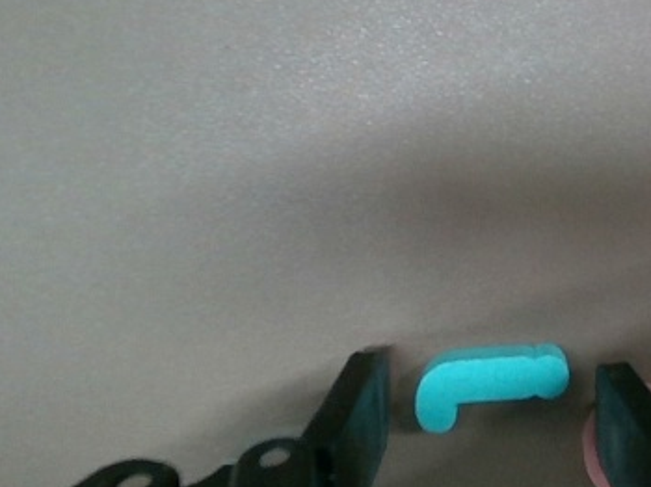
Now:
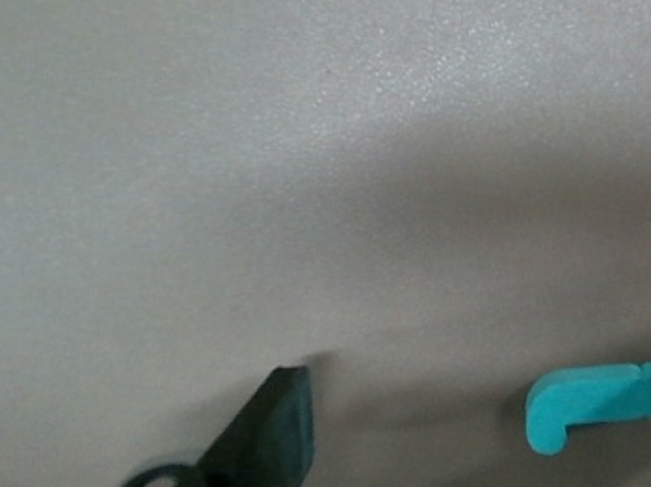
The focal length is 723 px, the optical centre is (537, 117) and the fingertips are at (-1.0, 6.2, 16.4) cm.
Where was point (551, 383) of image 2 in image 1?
[443, 362]
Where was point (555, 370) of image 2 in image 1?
[449, 350]
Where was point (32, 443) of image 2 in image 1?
out of view
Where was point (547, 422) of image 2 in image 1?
[438, 401]
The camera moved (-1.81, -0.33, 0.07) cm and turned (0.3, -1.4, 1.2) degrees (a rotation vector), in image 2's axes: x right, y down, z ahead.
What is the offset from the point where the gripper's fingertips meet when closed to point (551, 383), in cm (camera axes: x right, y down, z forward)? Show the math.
Match in image 1: (443, 362)
Lens distortion: small
Corrected for the turn = (443, 362) rotated by (-0.3, 1.4, -1.2) degrees = (466, 367)
Shift in x = 466 - 551 = -85 px
Pixels from centre = 466 - 537 = -71 px
Depth = (focal length × move right - pixels from centre × move ahead) / shift = (723 × (-1.81) - (-71) × 0.07) / (-85) = (-1308.63 - (-4.97)) / (-85) = -1303.66 / (-85) = 15.3 cm
Right of the camera = (x - centre x) × depth / focal length = (551 - 537) × 15.3 / 723 = 0.3 cm
Down from the camera = (y - centre y) × depth / focal length = (383 - 117) × 15.3 / 723 = 5.6 cm
Offset = (right, down, depth) - fingertips = (0.3, 5.6, 15.3) - (-1.0, 6.2, 16.4) = (1.3, -0.6, -1.1) cm
Between the fingers? yes
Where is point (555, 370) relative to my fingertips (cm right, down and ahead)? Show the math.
Match in image 1: (449, 350)
Lens distortion: small
Corrected for the turn = (449, 350) rotated by (-0.3, 1.4, -1.2) degrees = (472, 355)
Shift in x = 472 - 555 = -83 px
Pixels from centre = 472 - 537 = -65 px
Depth = (focal length × move right - pixels from centre × move ahead) / shift = (723 × (-1.81) - (-65) × 0.07) / (-83) = (-1308.63 - (-4.55)) / (-83) = -1304.08 / (-83) = 15.7 cm
Right of the camera = (x - centre x) × depth / focal length = (555 - 537) × 15.7 / 723 = 0.4 cm
Down from the camera = (y - centre y) × depth / focal length = (370 - 117) × 15.7 / 723 = 5.5 cm
Offset = (right, down, depth) - fingertips = (0.4, 5.5, 15.7) - (-1.0, 6.2, 16.4) = (1.4, -0.7, -0.7) cm
Between the fingers? yes
